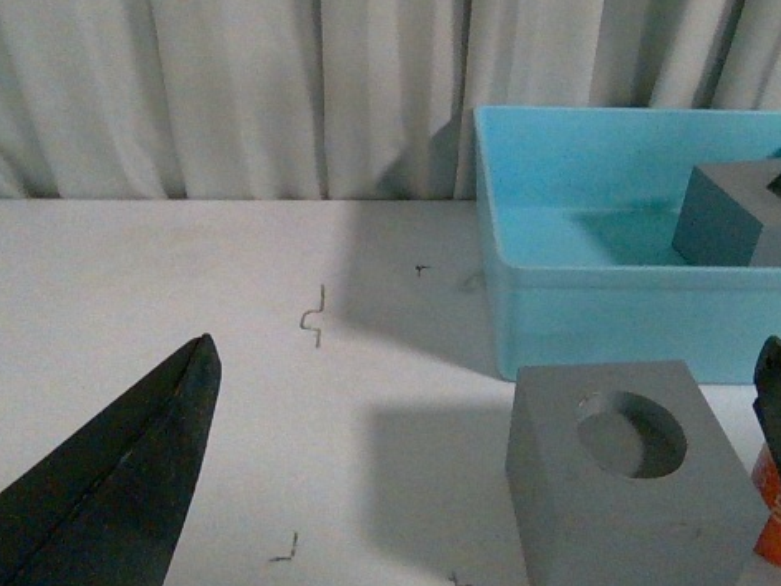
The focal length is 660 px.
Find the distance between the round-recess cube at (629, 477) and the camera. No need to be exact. About 30 centimetres.
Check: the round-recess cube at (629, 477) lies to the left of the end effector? no
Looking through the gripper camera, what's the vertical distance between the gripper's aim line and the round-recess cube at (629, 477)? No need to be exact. I'd say 19 centimetres down.
